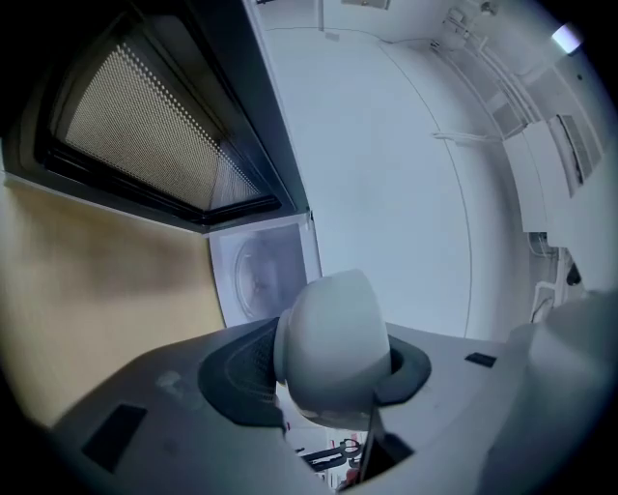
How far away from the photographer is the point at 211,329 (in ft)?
0.783

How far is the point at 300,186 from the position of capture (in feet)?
0.524

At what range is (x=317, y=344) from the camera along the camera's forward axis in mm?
59

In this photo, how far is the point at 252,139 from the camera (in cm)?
8.5

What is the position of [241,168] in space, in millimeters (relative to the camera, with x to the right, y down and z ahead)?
(-64, -72, 118)

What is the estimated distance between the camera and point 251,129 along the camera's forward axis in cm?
7.6

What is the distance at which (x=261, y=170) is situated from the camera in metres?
0.124

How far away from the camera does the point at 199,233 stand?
0.252 metres

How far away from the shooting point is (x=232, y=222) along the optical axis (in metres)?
0.236

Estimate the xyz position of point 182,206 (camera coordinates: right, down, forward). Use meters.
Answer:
(-0.168, -0.053, 0.152)

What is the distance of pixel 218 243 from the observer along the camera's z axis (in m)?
0.281
